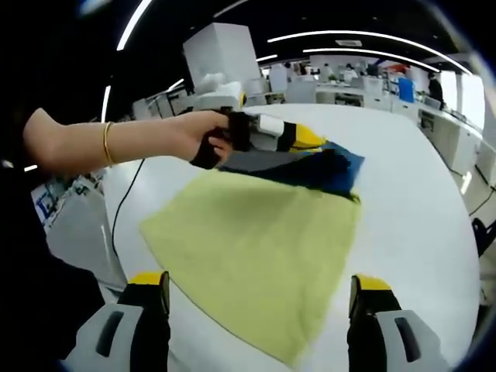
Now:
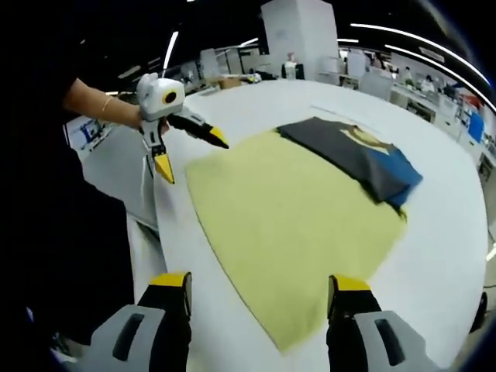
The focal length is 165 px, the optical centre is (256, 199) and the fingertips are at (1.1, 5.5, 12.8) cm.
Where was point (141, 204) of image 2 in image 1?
[110, 270]
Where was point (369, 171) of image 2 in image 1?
[310, 173]
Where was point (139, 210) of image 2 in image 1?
[109, 277]
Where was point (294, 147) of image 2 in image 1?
[234, 177]
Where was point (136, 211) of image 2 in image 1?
[106, 278]
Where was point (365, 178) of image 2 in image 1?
[308, 181]
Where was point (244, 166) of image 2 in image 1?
[193, 209]
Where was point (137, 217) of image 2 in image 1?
[109, 284]
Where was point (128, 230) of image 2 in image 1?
[104, 298]
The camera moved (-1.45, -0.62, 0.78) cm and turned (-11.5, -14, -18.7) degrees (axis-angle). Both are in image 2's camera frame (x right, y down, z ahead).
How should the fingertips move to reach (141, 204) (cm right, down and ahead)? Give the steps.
In image 1: (110, 270)
Lens distortion: too large to triangulate
Depth ≈ 25.6 cm
Right of the camera ≈ -21.8 cm
Down from the camera ≈ 0.9 cm
Offset = (right, down, depth) - fingertips = (-21.8, 0.9, 25.6) - (1.1, 5.5, 12.8) = (-22.9, -4.6, 12.8) cm
Would the fingertips close on that exact spot? no
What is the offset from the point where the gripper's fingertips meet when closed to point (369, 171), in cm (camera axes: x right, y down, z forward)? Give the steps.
In image 1: (310, 173)
Lens distortion: too large to triangulate
Depth ≈ 23.2 cm
Right of the camera ≈ 19.3 cm
Down from the camera ≈ -4.8 cm
Offset = (right, down, depth) - fingertips = (19.3, -4.8, 23.2) - (1.1, 5.5, 12.8) = (18.2, -10.3, 10.4) cm
Would the fingertips close on that exact spot? no
